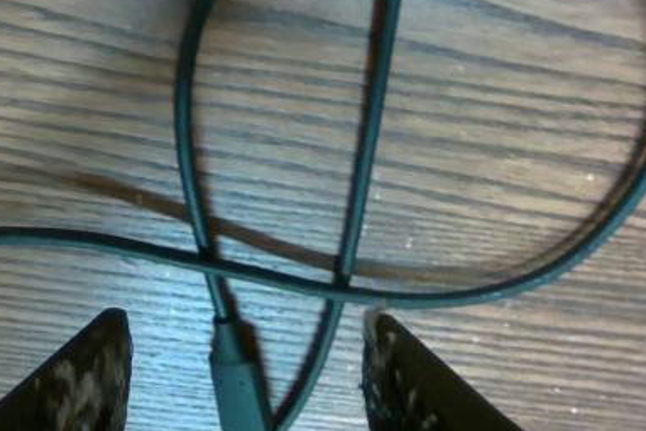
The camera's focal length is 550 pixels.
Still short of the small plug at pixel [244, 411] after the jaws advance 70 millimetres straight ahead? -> no
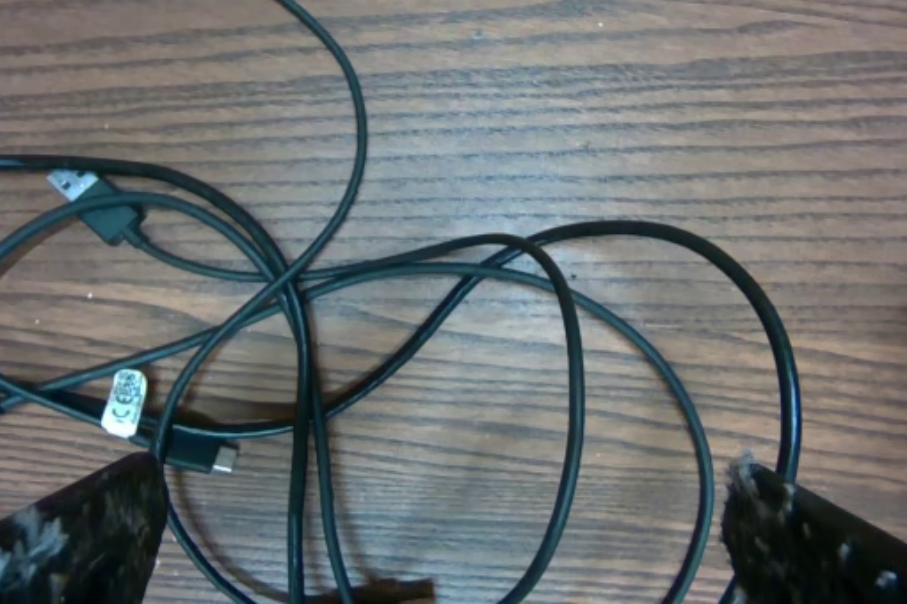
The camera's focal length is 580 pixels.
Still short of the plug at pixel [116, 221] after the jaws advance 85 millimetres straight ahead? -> yes
